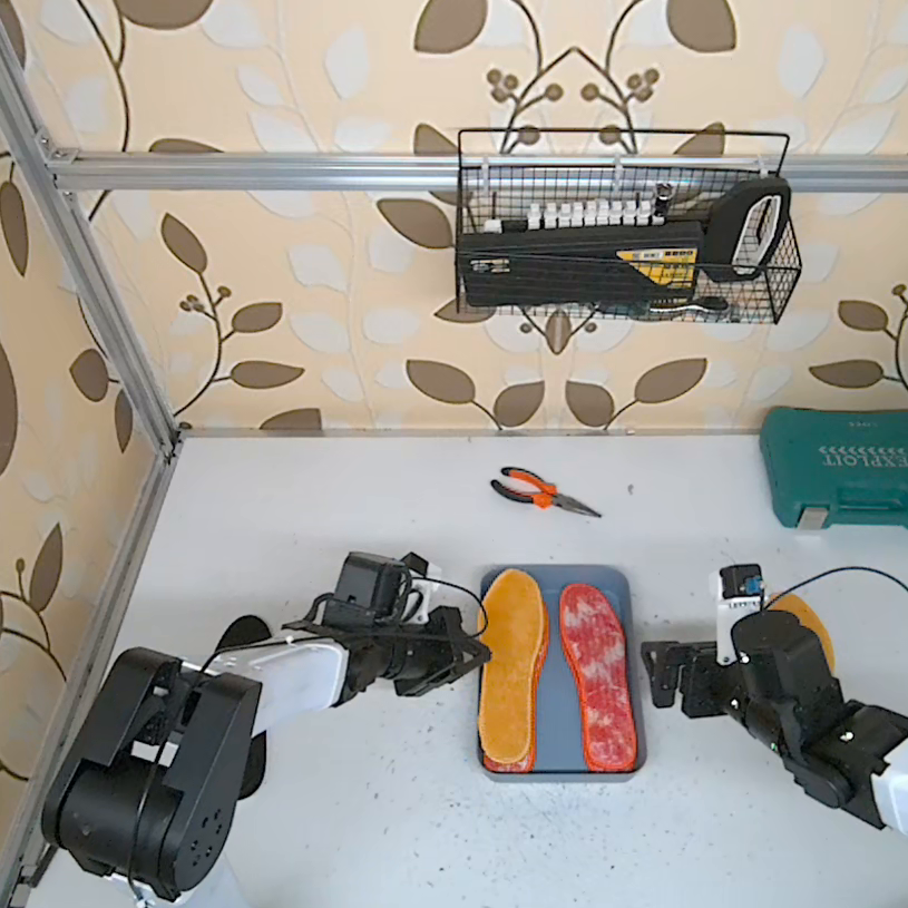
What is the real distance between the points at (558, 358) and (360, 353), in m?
0.279
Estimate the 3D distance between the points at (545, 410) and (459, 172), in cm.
41.1
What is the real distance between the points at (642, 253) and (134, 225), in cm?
62.9
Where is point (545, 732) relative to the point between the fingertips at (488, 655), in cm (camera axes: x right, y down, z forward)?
6.5, 9.1, 1.0
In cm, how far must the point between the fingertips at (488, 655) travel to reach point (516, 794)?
15.4
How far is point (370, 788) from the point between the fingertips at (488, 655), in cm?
19.3
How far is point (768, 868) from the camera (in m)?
0.847
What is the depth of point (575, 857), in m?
0.848
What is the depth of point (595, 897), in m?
0.823
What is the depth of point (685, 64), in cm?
85.5
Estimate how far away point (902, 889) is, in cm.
82.6
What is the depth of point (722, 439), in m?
1.239
